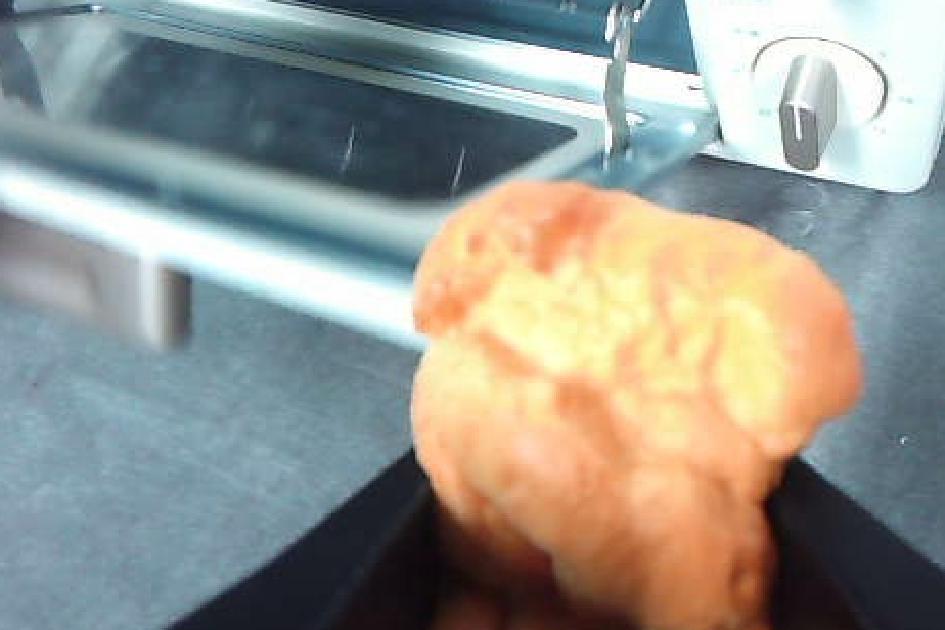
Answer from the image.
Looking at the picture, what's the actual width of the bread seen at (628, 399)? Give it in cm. 3.7
